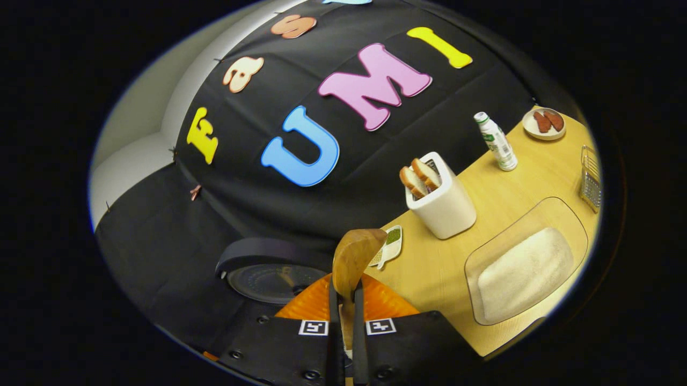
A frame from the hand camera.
**Question:** Which is at a greater distance from the camera, pixel 380,135 or pixel 378,304? Tell me briefly.
**Answer:** The farther one is pixel 380,135.

**Question:** Which is at a greater distance from the camera, pixel 364,316 or pixel 323,140? Tell me briefly.
**Answer:** The farther one is pixel 323,140.

**Question:** Which is at a greater distance from the camera, pixel 330,123 or pixel 409,169? Tell me briefly.
**Answer:** The farther one is pixel 330,123.

**Question:** How far off is pixel 360,83 from whoever took this picture? Tell me briefly.
**Answer:** Roughly 0.504 meters from the viewpoint.

